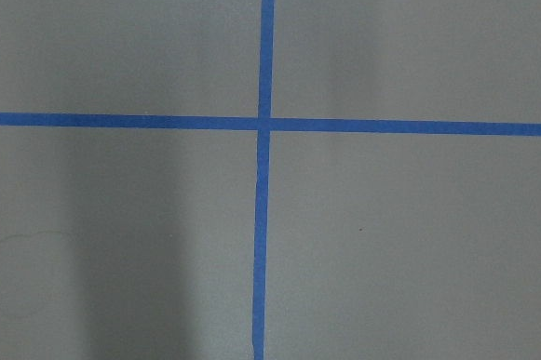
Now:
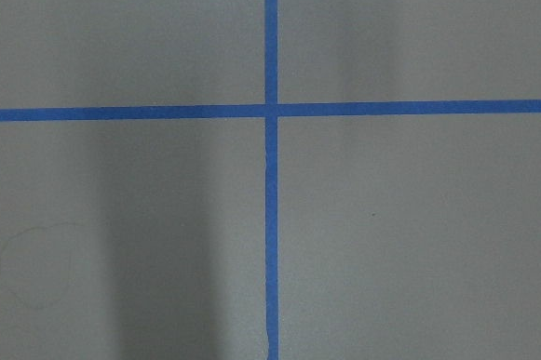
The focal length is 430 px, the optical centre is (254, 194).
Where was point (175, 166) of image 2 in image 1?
[165, 177]
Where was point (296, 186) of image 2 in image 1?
[286, 200]
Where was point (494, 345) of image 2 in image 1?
[471, 357]
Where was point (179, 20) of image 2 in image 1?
[173, 30]
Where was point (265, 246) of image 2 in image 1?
[254, 259]
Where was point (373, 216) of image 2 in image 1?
[360, 231]
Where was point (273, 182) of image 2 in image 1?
[263, 195]
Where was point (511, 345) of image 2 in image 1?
[486, 357]
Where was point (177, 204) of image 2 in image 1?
[166, 214]
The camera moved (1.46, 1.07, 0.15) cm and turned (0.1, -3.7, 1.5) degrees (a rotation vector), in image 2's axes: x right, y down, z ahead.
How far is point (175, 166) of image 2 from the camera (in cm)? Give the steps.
Match in image 1: (165, 177)
Lens distortion: small
Without the rotation = (165, 177) rotated by (-0.1, 3.7, -1.5) degrees = (193, 180)
Parallax in x = 193 - 175 = 18 px
Pixels from centre = 193 - 254 = -61 px
Depth = (focal length · move right - pixels from centre · move ahead) / parallax = (430 · 1.46 - (-61) · 0.15) / 18 = (627.8 - (-9.15)) / 18 = 636.95 / 18 = 35.4 cm
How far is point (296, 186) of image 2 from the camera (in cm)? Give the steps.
Match in image 1: (286, 200)
Lens distortion: small
Without the rotation = (286, 200) rotated by (-0.1, 3.7, -1.5) degrees = (314, 200)
Parallax in x = 314 - 296 = 18 px
Pixels from centre = 314 - 254 = 60 px
Depth = (focal length · move right - pixels from centre · move ahead) / parallax = (430 · 1.46 - 60 · 0.15) / 18 = (627.8 - 9) / 18 = 618.8 / 18 = 34.4 cm
